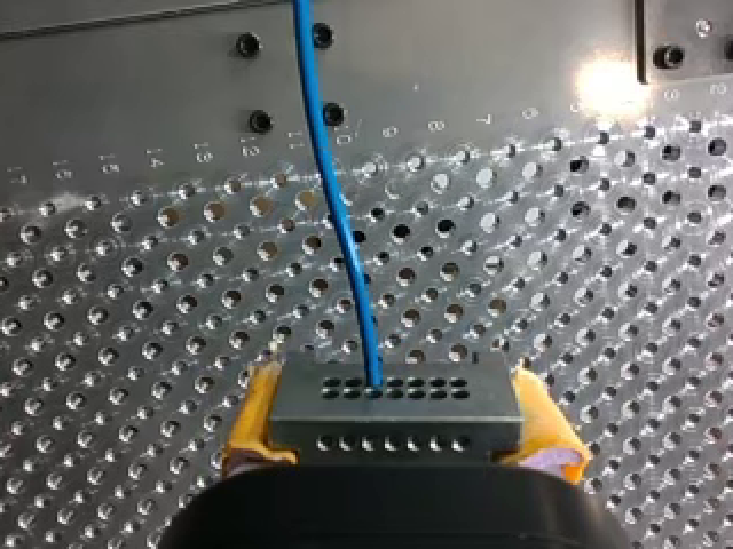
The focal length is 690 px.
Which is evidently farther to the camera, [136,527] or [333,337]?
[136,527]

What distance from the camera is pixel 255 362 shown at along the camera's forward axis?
0.324m

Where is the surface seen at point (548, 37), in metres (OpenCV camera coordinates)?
(0.075, -0.098, 0.286)

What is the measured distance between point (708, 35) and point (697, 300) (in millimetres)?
117

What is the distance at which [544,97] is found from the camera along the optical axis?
293mm

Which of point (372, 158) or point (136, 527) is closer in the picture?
point (372, 158)

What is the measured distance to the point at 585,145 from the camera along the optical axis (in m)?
0.298

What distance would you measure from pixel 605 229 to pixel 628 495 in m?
0.138

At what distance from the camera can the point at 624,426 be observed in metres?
0.333

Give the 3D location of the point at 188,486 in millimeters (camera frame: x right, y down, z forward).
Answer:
(-87, 104, 340)

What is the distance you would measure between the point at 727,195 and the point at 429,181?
0.435 ft

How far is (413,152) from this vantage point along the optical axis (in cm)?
29.8

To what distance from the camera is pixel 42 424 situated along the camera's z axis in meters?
0.330

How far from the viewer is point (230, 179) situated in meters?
0.301

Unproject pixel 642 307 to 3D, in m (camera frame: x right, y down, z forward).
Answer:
(0.128, 0.015, 0.318)

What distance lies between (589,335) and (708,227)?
71 mm

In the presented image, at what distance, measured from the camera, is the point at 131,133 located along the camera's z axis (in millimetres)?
296

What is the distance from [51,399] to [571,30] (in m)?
0.284

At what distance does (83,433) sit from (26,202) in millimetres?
112

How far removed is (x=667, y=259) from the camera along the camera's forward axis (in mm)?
311

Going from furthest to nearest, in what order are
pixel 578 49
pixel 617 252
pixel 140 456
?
pixel 140 456 > pixel 617 252 > pixel 578 49

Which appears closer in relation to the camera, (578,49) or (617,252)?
(578,49)

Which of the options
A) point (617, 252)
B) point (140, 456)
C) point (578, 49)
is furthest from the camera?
point (140, 456)
